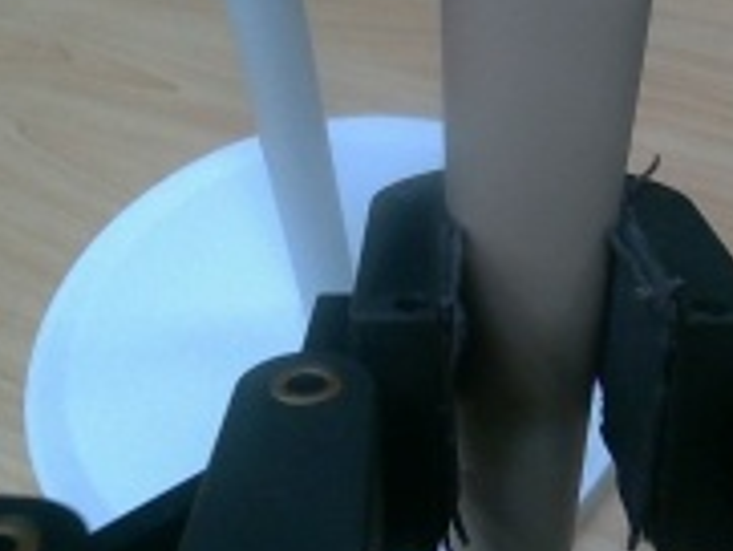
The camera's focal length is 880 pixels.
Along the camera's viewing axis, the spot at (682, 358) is 0.074 meters out.
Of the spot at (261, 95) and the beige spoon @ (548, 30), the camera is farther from the spot at (261, 95).
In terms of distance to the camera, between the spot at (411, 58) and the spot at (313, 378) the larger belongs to the spot at (411, 58).
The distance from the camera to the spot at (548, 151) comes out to 0.079 meters.
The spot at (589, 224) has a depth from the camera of 0.084 meters.
